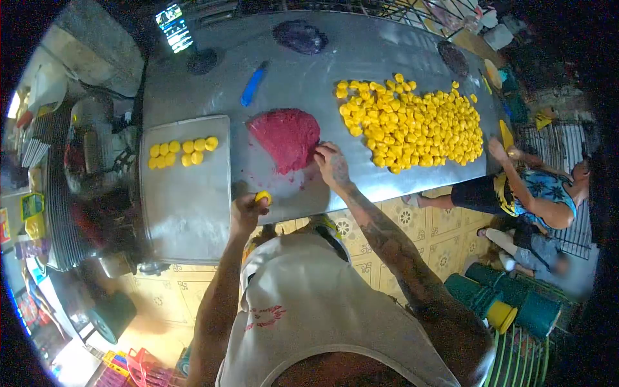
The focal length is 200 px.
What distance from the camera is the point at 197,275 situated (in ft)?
4.378

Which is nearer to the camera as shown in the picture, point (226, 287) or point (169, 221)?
point (226, 287)

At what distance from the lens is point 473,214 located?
4.793 feet

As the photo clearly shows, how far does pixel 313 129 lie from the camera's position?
576mm

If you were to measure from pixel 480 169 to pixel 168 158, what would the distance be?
1.300 metres

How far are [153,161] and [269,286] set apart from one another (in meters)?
0.523

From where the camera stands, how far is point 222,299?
13.76 inches

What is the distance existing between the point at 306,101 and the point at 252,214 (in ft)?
1.260

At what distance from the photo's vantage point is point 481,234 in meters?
1.462

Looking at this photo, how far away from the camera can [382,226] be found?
41.9cm

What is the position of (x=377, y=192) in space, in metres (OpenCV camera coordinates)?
(0.255, -0.016, 0.631)

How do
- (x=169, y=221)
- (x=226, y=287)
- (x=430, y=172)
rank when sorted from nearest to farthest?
(x=226, y=287), (x=169, y=221), (x=430, y=172)

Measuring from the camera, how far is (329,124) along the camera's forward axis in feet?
1.930

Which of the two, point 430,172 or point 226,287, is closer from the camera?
point 226,287

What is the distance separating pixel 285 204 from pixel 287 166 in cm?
11.7

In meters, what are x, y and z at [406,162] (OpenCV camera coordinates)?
(0.361, -0.116, 0.604)

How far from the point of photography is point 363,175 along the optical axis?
0.616m

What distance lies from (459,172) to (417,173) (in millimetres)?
272

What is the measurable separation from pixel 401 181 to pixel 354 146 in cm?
21.1

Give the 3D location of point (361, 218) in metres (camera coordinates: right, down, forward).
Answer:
(0.146, 0.052, 0.467)

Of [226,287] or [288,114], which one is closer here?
[226,287]

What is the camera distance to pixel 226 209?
564 mm

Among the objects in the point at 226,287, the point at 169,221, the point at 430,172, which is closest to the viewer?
the point at 226,287
